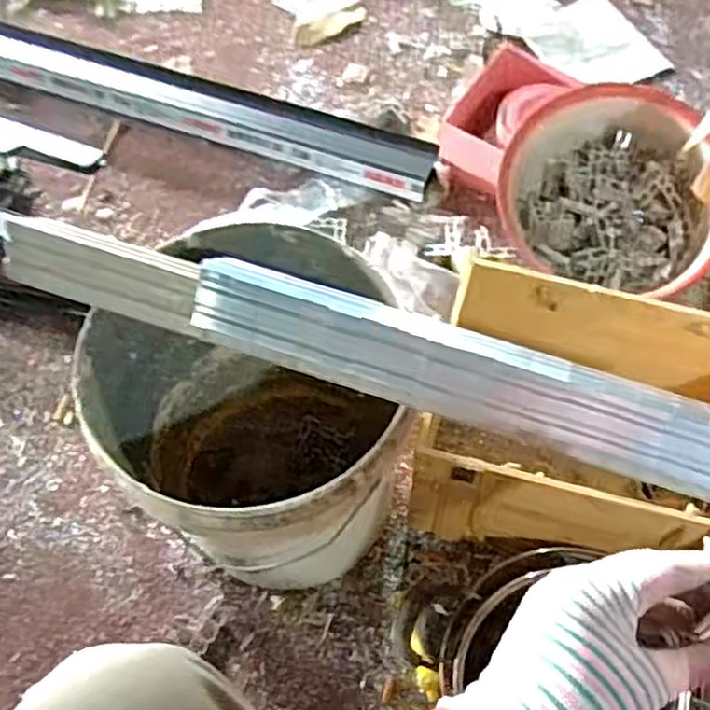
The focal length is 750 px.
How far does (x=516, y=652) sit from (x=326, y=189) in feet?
3.227

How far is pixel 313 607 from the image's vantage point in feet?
2.855

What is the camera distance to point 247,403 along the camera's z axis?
0.989m

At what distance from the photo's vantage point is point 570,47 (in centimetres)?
137.8

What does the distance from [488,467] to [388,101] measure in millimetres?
811

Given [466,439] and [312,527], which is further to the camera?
[466,439]

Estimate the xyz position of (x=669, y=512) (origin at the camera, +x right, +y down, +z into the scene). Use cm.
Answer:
(30.8, 15.6, 68.6)

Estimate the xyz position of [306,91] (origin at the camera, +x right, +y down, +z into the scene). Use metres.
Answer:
(-0.068, -0.416, 1.368)

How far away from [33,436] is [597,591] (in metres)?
0.862

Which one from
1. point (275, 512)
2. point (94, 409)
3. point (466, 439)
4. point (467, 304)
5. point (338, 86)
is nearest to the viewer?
point (275, 512)

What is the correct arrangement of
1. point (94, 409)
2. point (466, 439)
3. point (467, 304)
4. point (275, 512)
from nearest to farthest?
point (275, 512) → point (94, 409) → point (467, 304) → point (466, 439)

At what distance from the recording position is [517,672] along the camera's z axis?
0.341 m

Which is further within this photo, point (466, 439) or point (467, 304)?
point (466, 439)

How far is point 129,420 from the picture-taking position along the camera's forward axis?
32.29 inches

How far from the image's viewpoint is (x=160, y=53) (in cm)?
141.8

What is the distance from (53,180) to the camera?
1.252 metres

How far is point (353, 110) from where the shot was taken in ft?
4.423

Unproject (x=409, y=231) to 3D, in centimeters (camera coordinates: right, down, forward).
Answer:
(8.6, -16.2, 112.4)

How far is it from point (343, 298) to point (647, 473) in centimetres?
28.5

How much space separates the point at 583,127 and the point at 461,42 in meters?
0.438

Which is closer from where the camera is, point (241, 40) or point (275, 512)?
point (275, 512)

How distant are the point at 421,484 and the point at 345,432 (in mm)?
235

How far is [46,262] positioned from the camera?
709 mm
